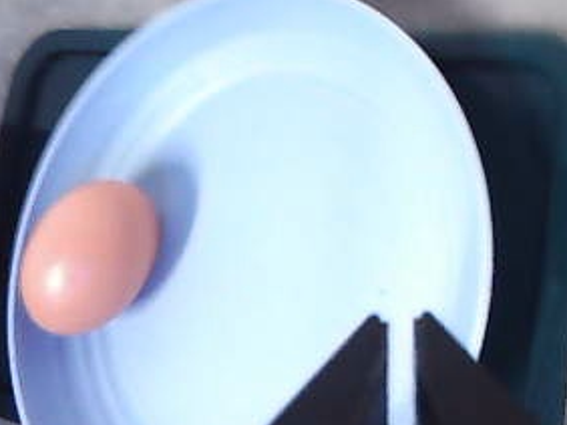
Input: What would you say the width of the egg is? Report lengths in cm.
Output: 5.7
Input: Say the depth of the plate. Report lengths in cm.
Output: 32.8
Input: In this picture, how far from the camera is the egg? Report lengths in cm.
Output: 31.9
